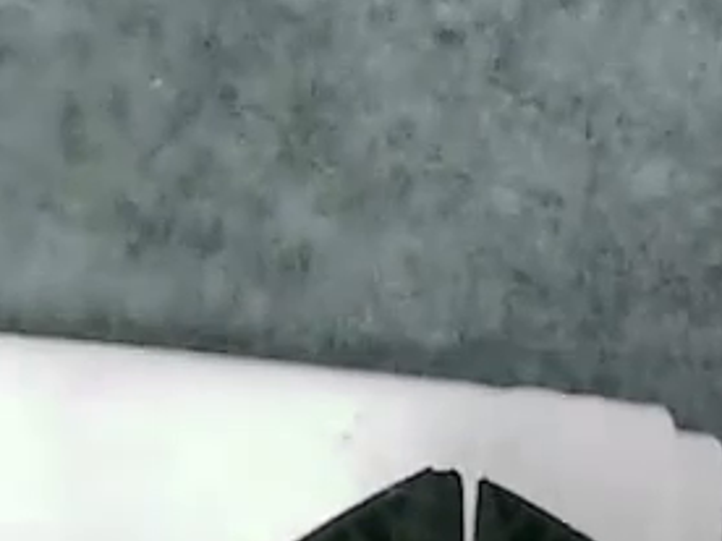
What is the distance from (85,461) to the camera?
0.494 feet

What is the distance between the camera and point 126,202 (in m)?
0.155

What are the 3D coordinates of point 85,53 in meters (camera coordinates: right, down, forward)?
(-0.034, -0.027, 0.157)

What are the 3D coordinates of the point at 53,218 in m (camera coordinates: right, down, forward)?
(-0.037, -0.006, 0.154)

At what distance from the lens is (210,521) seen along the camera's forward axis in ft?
0.491

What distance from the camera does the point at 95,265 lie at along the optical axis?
0.504ft

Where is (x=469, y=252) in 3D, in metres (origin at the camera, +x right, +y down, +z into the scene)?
(0.014, -0.002, 0.154)

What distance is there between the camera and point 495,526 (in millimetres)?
122

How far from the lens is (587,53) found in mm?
157

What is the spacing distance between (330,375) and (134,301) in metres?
0.026

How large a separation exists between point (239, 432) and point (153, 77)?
0.046 metres

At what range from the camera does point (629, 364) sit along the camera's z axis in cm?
15.2

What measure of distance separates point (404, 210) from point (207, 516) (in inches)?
1.80

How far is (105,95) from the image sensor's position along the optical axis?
0.156 m

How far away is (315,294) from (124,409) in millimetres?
27

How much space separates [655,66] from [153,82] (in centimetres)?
6.5

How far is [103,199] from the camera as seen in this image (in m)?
0.155

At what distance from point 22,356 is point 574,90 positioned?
0.254 ft
